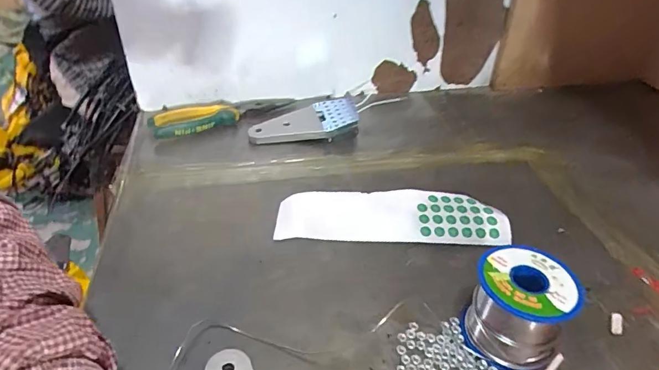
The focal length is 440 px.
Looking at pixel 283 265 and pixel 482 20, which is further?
pixel 482 20

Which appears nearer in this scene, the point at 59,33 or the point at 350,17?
the point at 350,17

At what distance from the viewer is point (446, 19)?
24.20 inches

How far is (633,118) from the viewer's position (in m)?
0.612

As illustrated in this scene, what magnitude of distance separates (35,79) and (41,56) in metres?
0.630

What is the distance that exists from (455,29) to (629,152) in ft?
0.905

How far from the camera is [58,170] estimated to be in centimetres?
180.7

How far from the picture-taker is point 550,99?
0.623 m

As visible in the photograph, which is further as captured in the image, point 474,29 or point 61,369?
point 474,29

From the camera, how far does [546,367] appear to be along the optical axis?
12.34 inches

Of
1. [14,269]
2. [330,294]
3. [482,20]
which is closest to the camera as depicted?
[14,269]

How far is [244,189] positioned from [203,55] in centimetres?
20.6

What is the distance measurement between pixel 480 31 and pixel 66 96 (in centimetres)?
99.7

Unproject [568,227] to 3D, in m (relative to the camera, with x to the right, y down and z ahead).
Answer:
(0.235, 0.042, 0.439)

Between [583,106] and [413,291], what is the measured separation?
43.4cm

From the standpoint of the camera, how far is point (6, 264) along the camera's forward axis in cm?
25.9

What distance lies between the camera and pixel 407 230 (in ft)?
1.364

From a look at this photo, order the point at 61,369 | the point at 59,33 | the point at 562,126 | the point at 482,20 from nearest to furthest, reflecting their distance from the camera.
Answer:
the point at 61,369, the point at 562,126, the point at 482,20, the point at 59,33

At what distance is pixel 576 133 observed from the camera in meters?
0.573

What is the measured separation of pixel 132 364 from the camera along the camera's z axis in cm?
30.5

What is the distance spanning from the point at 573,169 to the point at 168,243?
1.488ft

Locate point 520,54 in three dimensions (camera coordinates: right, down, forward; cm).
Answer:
(28.9, -19.8, 67.2)

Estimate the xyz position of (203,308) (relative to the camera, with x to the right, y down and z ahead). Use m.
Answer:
(-0.100, 0.098, 0.343)
